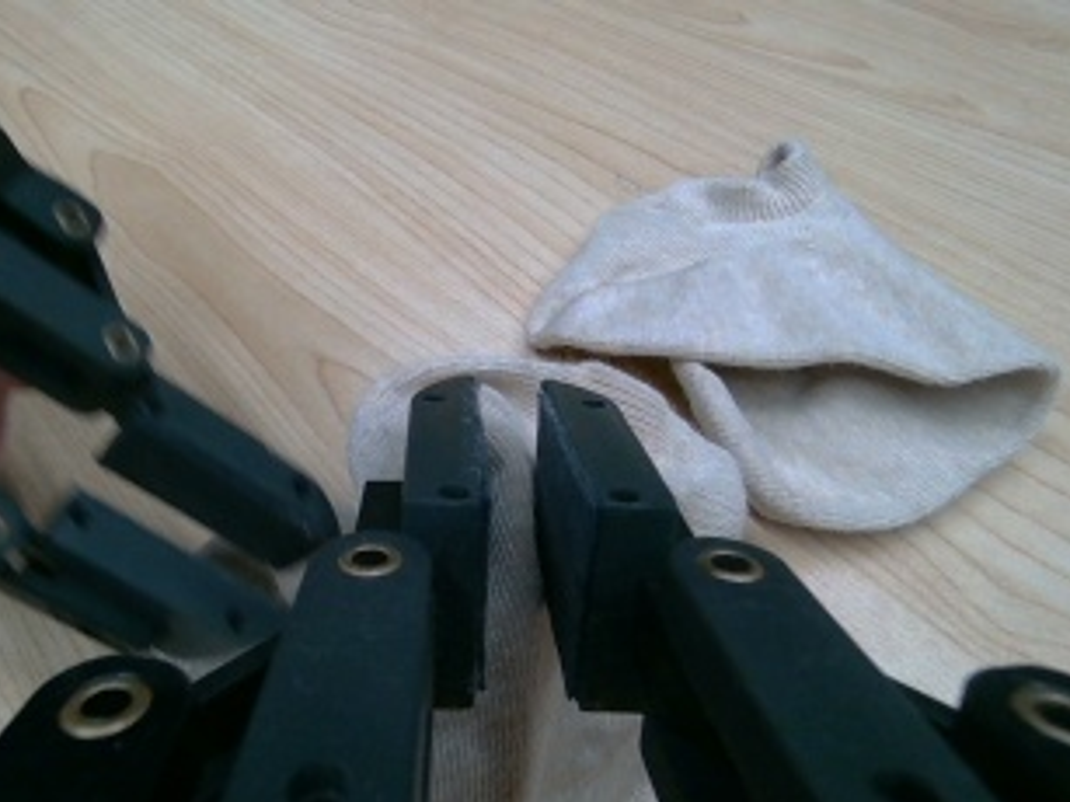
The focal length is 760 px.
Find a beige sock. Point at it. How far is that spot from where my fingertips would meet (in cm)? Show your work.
Where the fingertips would meet: at (504, 462), depth ≈ 11.2 cm
Beige sock: at (869, 392), depth ≈ 15.9 cm
Forward = object depth - fingertip depth = 15.9 - 11.2 = 4.7 cm
Right of the fingertips ≈ 8.1 cm
Down from the fingertips ≈ -1.2 cm
Straight-line distance = √(forward² + right² + down²) = √(4.7² + 8.1² + (-1.2)²) = 9.4 cm
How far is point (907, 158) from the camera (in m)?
0.23
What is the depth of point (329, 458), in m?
0.17
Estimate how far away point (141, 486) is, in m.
0.13
